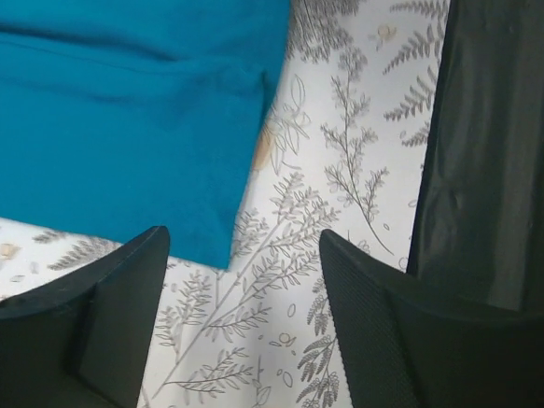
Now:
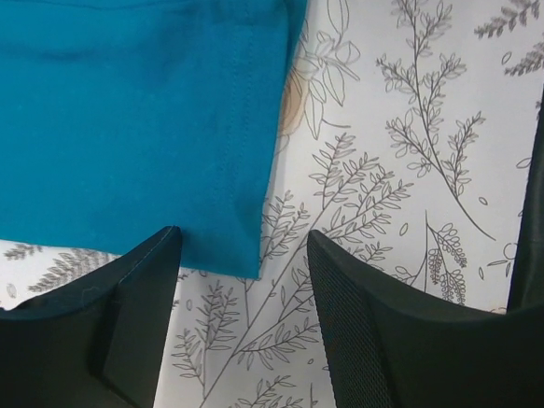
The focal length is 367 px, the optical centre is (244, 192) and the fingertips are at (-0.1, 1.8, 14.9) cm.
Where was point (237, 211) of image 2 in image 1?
[217, 219]
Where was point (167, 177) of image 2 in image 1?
[169, 190]
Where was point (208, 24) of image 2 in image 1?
[211, 91]
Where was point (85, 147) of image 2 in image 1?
[112, 163]
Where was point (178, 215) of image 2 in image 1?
[175, 216]
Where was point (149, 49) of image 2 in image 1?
[169, 102]
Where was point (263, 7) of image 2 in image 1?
[248, 85]
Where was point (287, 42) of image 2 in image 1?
[262, 109]
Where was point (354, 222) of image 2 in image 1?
[299, 234]
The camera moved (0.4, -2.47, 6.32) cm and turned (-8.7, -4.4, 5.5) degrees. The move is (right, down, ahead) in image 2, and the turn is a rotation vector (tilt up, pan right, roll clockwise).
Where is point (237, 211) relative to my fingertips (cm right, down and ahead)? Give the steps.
In image 1: (217, 219)
Lens distortion: small
Without the rotation = (217, 219) rotated by (8.7, 4.4, -5.5) degrees = (245, 164)
Shift in y = 164 - 211 = -47 px
Pixels from centre = 164 - 192 = -28 px
Depth = (focal length * move down - pixels from centre * move ahead) / shift = (367 * (-2.47) - (-28) * 6.32) / (-47) = (-906.49 - (-176.96)) / (-47) = -729.53 / (-47) = 15.5 cm
Right of the camera = (x - centre x) * depth / focal length = (237 - 244) * 15.5 / 367 = -0.3 cm
Down from the camera = (y - centre y) * depth / focal length = (211 - 192) * 15.5 / 367 = 0.8 cm
Offset = (right, down, depth) - fingertips = (-0.3, 0.8, 15.5) - (-0.1, 1.8, 14.9) = (-0.2, -1.0, 0.6) cm
Is that point where the fingertips would close? maybe
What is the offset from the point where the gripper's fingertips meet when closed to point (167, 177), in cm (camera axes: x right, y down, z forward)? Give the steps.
In image 1: (169, 190)
Lens distortion: small
Without the rotation = (169, 190) rotated by (8.7, 4.4, -5.5) degrees = (195, 140)
Shift in y = 140 - 177 = -37 px
Pixels from centre = 140 - 192 = -52 px
Depth = (focal length * move down - pixels from centre * move ahead) / shift = (367 * (-2.47) - (-52) * 6.32) / (-37) = (-906.49 - (-328.64)) / (-37) = -577.85 / (-37) = 15.6 cm
Right of the camera = (x - centre x) * depth / focal length = (167 - 244) * 15.6 / 367 = -3.3 cm
Down from the camera = (y - centre y) * depth / focal length = (177 - 192) * 15.6 / 367 = -0.6 cm
Offset = (right, down, depth) - fingertips = (-3.3, -0.6, 15.6) - (-0.1, 1.8, 14.9) = (-3.2, -2.4, 0.7) cm
Is that point where the fingertips would close? no
